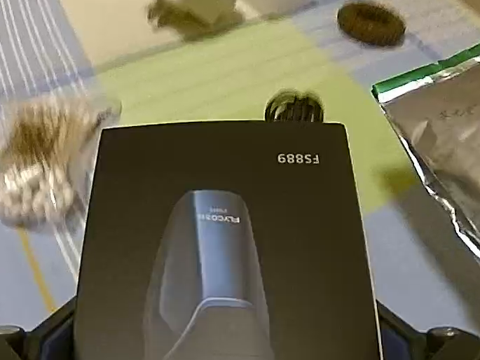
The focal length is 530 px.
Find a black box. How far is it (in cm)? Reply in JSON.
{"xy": [227, 318], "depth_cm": 11.5}
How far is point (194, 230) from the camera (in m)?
0.13
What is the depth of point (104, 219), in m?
0.13
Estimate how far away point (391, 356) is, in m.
0.12
